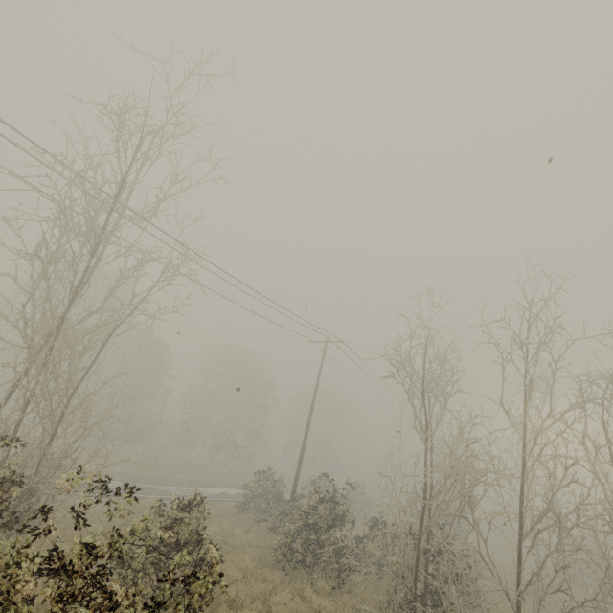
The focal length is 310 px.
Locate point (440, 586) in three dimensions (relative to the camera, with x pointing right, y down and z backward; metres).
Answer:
(4.28, 8.98, -9.82)

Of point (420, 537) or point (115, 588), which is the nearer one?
point (115, 588)

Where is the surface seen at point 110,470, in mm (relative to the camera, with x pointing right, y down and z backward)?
(-15038, 12611, -23531)

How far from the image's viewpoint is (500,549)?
99.2 ft

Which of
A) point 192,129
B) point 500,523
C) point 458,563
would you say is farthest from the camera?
point 500,523

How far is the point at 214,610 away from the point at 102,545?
22.3ft

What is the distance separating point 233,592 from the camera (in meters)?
9.59

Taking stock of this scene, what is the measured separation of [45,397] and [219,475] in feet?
96.7

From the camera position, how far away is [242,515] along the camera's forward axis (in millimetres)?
18891

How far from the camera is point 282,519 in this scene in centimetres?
1652

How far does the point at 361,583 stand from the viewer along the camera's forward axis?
1319cm

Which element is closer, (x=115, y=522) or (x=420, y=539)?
(x=420, y=539)

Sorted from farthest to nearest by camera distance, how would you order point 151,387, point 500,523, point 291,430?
point 291,430 > point 500,523 > point 151,387

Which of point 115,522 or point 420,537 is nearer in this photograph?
point 420,537

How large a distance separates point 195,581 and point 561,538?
783cm

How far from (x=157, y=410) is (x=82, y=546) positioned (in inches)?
1369

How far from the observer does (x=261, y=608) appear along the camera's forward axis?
30.5 feet

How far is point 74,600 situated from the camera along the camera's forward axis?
3621 mm

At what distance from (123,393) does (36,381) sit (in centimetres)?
2817
